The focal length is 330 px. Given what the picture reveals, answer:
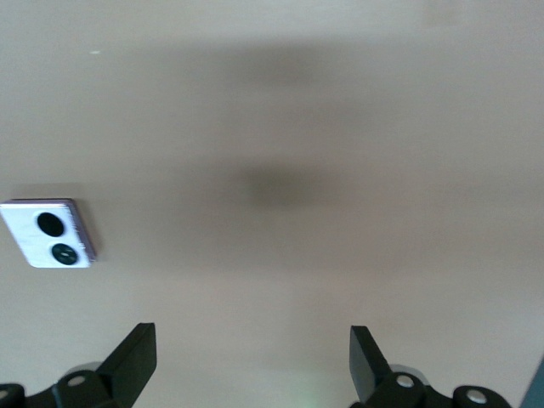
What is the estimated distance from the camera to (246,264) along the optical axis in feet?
1.257

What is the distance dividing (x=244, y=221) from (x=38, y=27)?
0.243 m

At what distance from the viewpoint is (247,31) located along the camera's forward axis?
0.260m

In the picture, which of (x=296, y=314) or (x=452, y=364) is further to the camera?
(x=452, y=364)

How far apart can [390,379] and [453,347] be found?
0.411 m

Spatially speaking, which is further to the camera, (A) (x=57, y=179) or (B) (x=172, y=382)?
(B) (x=172, y=382)

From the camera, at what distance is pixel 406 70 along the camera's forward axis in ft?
0.884

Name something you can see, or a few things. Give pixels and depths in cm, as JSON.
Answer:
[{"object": "lilac-white flip phone", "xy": [50, 234], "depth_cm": 36.2}]

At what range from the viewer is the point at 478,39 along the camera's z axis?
0.838 ft

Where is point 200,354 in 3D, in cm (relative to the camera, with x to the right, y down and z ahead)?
(-10.7, 21.0, 47.0)

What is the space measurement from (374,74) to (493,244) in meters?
0.229

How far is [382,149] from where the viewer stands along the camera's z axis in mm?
305

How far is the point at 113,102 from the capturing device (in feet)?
0.966

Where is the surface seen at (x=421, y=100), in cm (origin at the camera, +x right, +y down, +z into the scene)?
(12.6, -9.2, 28.1)

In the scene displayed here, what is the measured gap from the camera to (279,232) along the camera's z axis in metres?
0.358

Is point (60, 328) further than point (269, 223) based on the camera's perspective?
Yes

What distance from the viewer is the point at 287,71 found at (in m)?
0.275

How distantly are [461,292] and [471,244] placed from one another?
0.072 m
